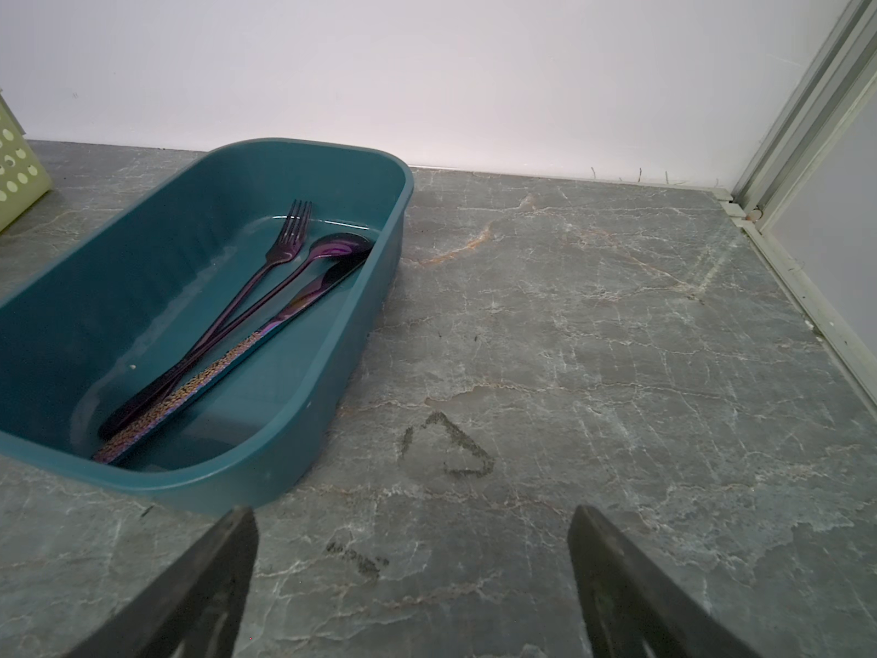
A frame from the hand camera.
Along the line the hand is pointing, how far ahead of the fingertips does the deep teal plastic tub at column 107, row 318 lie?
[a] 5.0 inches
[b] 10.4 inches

[a]

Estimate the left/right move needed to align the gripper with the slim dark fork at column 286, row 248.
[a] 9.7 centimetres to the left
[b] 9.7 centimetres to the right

[a]

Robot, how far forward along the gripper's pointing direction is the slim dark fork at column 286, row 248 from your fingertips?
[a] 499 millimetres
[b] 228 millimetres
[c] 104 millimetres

[b]

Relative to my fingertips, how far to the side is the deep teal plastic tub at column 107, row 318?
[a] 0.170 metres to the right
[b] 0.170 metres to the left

[b]

